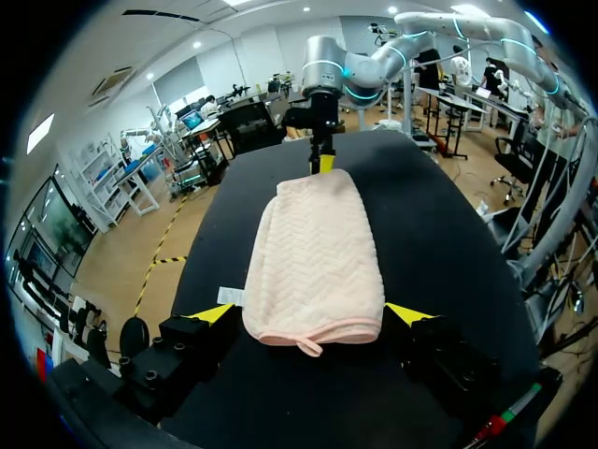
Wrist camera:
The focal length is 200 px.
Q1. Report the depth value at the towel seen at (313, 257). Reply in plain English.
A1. Close to 0.30 meters.

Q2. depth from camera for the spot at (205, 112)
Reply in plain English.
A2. About 2.91 meters.

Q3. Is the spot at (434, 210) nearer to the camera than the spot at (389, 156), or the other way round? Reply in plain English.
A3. The spot at (434, 210) is in front.

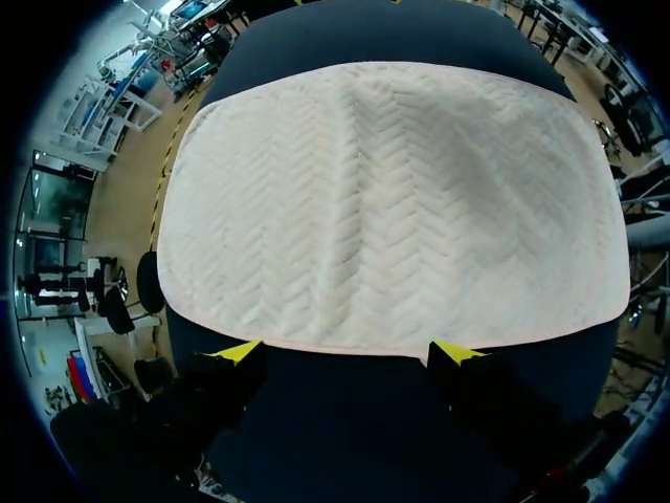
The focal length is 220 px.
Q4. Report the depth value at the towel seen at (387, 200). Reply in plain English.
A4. Close to 0.19 meters.

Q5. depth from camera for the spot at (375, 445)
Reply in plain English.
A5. About 0.17 meters.

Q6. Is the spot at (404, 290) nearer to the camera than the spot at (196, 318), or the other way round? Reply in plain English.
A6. The spot at (404, 290) is in front.

